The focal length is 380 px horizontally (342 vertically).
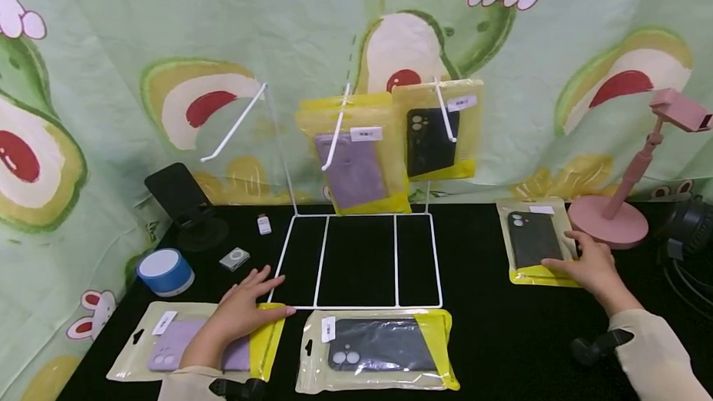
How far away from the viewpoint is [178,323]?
1.856 ft

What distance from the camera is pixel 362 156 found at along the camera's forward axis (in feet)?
1.620

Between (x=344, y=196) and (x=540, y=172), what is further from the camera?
(x=540, y=172)

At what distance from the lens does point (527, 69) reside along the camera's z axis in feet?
1.599

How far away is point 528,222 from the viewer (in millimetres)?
636

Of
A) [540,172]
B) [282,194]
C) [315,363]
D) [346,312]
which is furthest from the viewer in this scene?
[282,194]

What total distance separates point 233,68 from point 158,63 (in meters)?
0.090

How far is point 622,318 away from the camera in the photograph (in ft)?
1.401

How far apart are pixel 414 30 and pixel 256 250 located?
17.96 inches

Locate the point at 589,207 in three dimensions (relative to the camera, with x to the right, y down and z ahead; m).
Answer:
(0.411, 0.014, 0.637)

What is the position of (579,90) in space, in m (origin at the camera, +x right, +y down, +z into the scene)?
(0.302, -0.165, 0.485)

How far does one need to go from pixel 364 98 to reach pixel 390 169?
109 mm

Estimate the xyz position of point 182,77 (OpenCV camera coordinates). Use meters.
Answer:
(-0.229, -0.181, 0.516)

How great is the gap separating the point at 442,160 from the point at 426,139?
0.057 m

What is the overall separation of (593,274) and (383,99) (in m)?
0.377

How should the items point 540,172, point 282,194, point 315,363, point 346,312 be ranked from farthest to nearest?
point 282,194, point 540,172, point 346,312, point 315,363

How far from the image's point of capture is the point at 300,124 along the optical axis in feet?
1.564

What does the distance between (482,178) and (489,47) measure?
0.225 meters

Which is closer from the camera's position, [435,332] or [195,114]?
[435,332]

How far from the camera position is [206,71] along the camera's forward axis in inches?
20.12

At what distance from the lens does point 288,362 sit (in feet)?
1.628

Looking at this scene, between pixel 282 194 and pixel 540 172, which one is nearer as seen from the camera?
pixel 540 172

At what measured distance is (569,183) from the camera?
636mm
